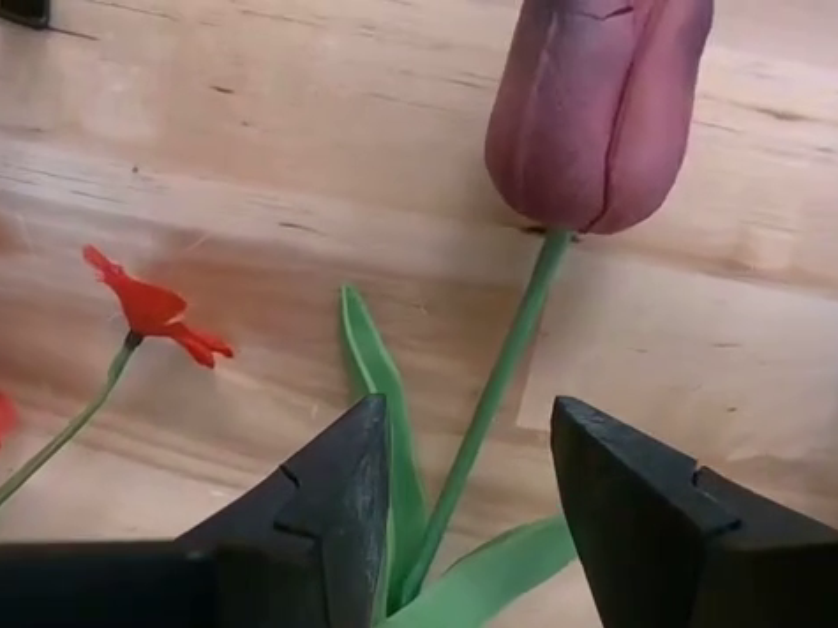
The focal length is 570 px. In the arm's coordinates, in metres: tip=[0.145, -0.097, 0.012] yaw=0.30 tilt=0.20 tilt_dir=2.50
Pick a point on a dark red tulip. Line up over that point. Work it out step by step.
Dark red tulip: at (600, 106)
Where the gripper would land: (483, 377)
Gap right in the image ≈ 0.018 m
Gap up in the image ≈ 0.055 m
Image right, in the arm's axes = (cos(yaw), sin(yaw)) = (cos(0.30), sin(0.30)) = (0.955, 0.296)
Image up, in the arm's axes = (-sin(yaw), cos(yaw)) = (-0.296, 0.955)
Move = gap right × image right + gap up × image up = 0.018 × (0.955, 0.296) + 0.055 × (-0.296, 0.955) = (0.001, 0.058) m
Goal = tip + move = (0.145, -0.097) + (0.001, 0.058) = (0.146, -0.039) m
Length of the move = √(0.001² + 0.058²) = 0.058 m
Already lined up (within 0.02 m)? 0.058 ≥ 0.02, so no
